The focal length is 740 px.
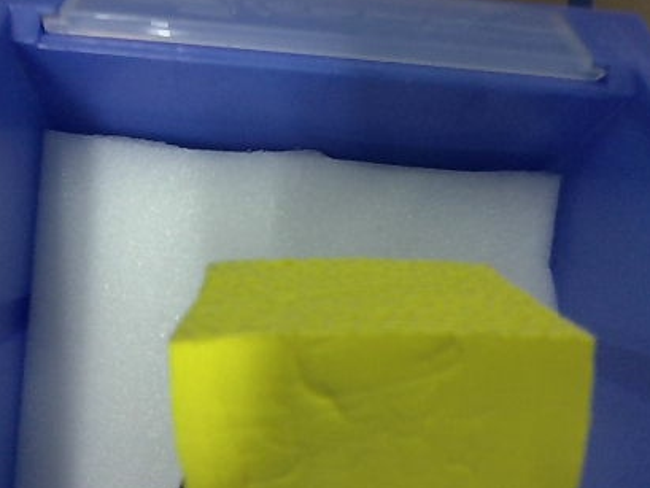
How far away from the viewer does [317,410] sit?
103mm

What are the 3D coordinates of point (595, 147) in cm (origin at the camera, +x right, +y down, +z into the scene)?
(8.9, -3.2, 24.4)

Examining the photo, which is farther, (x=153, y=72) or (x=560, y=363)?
(x=153, y=72)

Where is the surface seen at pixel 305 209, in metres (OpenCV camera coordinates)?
(-0.007, -0.012, 0.250)

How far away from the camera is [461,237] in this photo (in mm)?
259

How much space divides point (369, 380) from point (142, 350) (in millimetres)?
156

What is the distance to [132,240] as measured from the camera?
0.241 m

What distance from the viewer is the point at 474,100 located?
229 millimetres

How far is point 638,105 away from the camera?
0.738 feet

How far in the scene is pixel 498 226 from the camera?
26.1 centimetres

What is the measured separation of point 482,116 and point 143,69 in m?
0.108

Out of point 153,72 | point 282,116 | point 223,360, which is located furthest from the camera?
point 282,116

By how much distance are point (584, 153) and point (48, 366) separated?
19.1 centimetres

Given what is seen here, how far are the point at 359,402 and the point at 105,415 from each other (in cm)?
16.3

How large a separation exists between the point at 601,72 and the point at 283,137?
10.3cm

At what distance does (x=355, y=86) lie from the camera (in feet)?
0.732

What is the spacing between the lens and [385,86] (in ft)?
0.732

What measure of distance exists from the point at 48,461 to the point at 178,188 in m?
0.098

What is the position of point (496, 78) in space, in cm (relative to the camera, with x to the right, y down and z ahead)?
(5.2, -5.0, 22.3)

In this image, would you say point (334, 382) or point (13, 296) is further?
point (13, 296)

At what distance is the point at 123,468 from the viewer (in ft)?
0.803

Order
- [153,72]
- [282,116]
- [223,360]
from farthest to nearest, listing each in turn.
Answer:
[282,116] > [153,72] > [223,360]

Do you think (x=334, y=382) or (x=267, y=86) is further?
(x=267, y=86)
